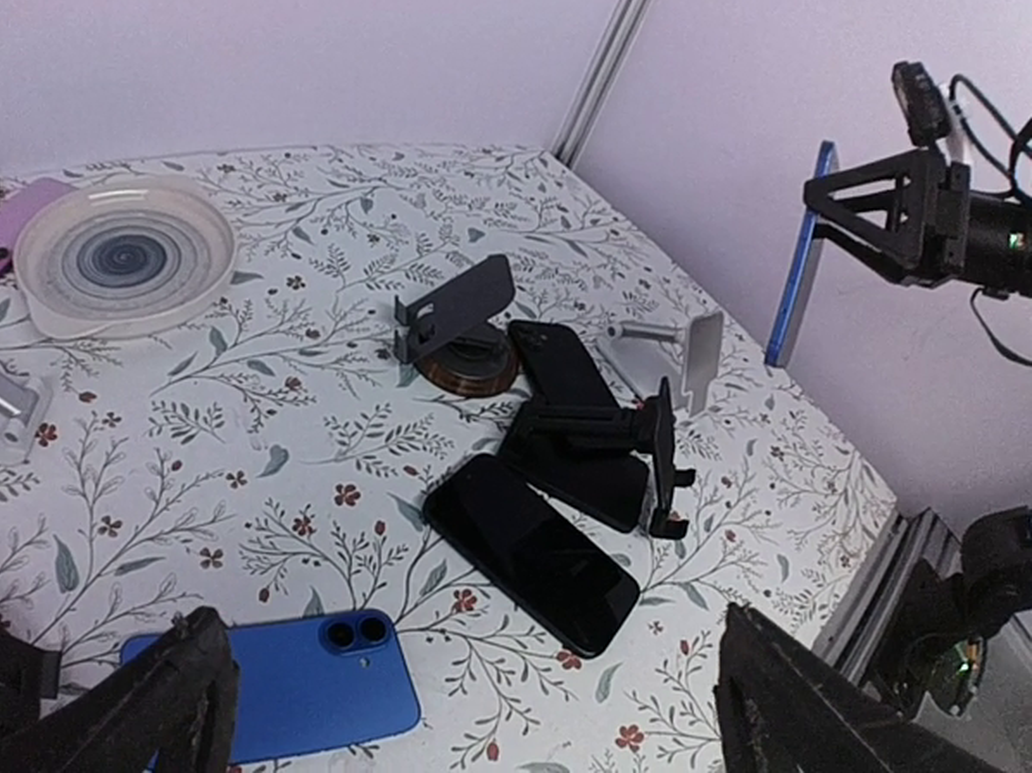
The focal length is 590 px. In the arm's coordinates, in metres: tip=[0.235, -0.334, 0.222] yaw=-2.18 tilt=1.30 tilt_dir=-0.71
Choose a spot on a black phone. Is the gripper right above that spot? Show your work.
Black phone: at (492, 518)
Going straight down, the gripper lands at: (321, 769)
Gap right in the image ≈ 0.086 m
Gap up in the image ≈ 0.164 m
Image right, in the arm's axes = (cos(yaw), sin(yaw)) = (cos(-2.18), sin(-2.18)) = (-0.572, -0.820)
Image up, in the arm's axes = (-sin(yaw), cos(yaw)) = (0.820, -0.572)
Move = gap right · image right + gap up · image up = 0.086 · (-0.572, -0.820) + 0.164 · (0.820, -0.572) = (0.085, -0.164) m
Goal = tip + move = (0.235, -0.334) + (0.085, -0.164) = (0.320, -0.498) m
Distance to move = √(0.085² + (-0.164)²) = 0.185 m
Lined up (within 0.02 m)? 0.185 ≥ 0.02, so no
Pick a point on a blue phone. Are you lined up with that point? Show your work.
Blue phone: at (325, 685)
Going straight down, the gripper lands at: (321, 769)
Gap right in the image ≈ -0.004 m
Gap up in the image ≈ 0.044 m
Image right, in the arm's axes = (cos(yaw), sin(yaw)) = (cos(-2.18), sin(-2.18)) = (-0.572, -0.820)
Image up, in the arm's axes = (-sin(yaw), cos(yaw)) = (0.820, -0.572)
Move = gap right · image right + gap up · image up = -0.004 · (-0.572, -0.820) + 0.044 · (0.820, -0.572) = (0.038, -0.022) m
Goal = tip + move = (0.235, -0.334) + (0.038, -0.022) = (0.273, -0.356) m
Distance to move = √(0.038² + (-0.022)²) = 0.044 m
Lined up (within 0.02 m)? 0.044 ≥ 0.02, so no
